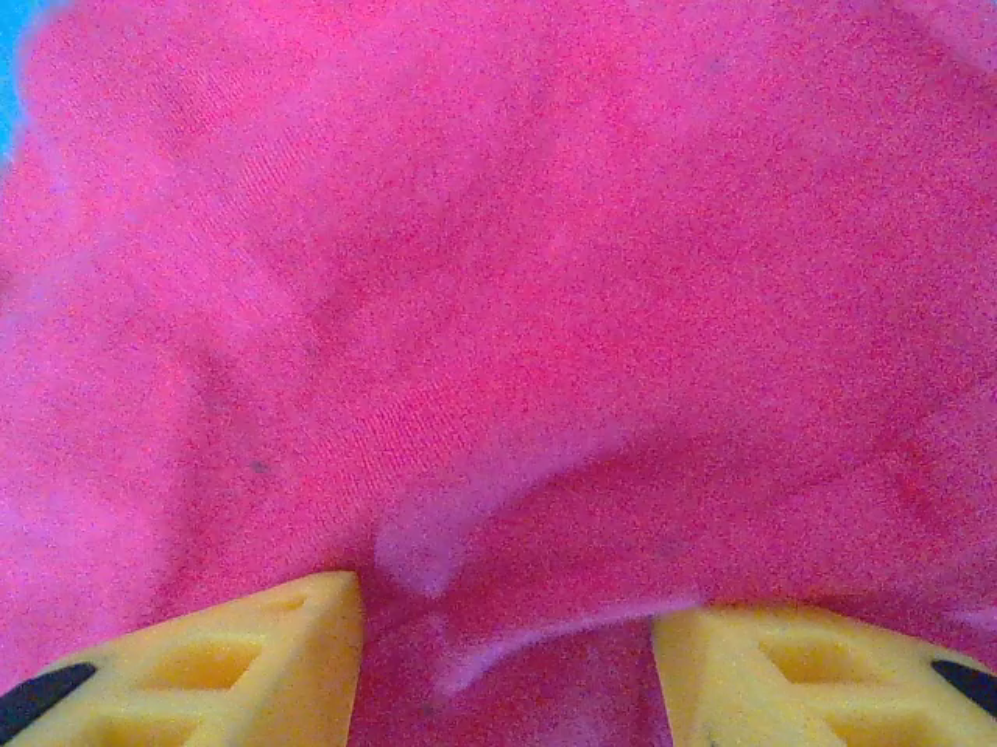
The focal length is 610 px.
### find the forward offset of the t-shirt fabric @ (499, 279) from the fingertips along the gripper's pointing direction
0.7 in

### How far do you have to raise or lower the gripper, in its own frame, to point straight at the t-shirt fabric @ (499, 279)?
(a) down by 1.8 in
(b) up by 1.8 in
(b) up by 1.8 in

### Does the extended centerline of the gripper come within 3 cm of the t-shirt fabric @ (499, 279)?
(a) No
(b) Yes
(a) No

